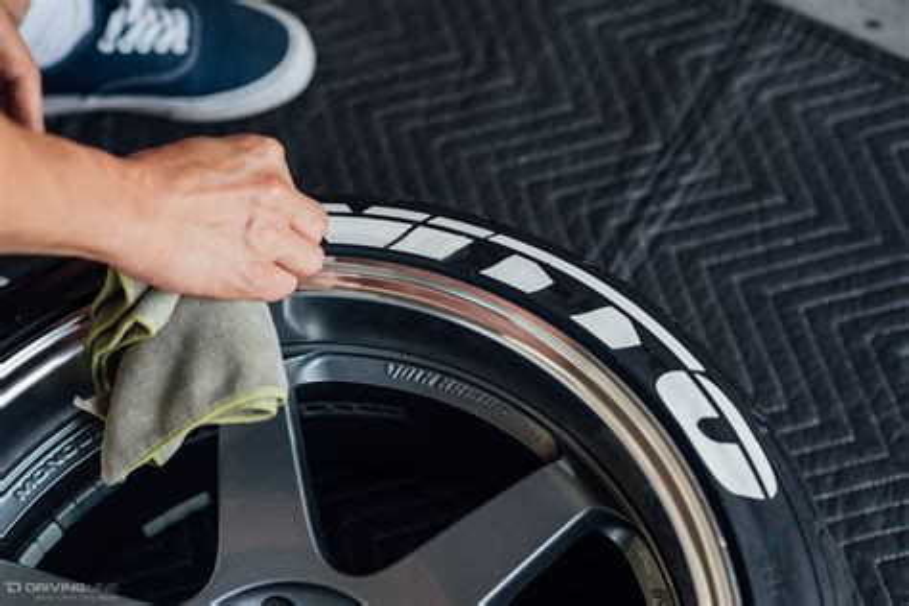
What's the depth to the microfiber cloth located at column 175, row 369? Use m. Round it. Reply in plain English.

Along the camera's viewing axis, the microfiber cloth located at column 175, row 369 is 1.37 m out.

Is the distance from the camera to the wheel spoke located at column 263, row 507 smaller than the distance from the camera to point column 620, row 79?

yep

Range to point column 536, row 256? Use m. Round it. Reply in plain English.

Point column 536, row 256 appears at a camera distance of 1.43 m.

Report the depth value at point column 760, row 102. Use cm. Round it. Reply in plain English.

The camera is separated from point column 760, row 102 by 180 cm.

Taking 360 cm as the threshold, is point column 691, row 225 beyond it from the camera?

nope

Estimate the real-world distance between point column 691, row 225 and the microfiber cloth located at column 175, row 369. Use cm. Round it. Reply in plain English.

The microfiber cloth located at column 175, row 369 lies at a distance from point column 691, row 225 of about 52 cm.

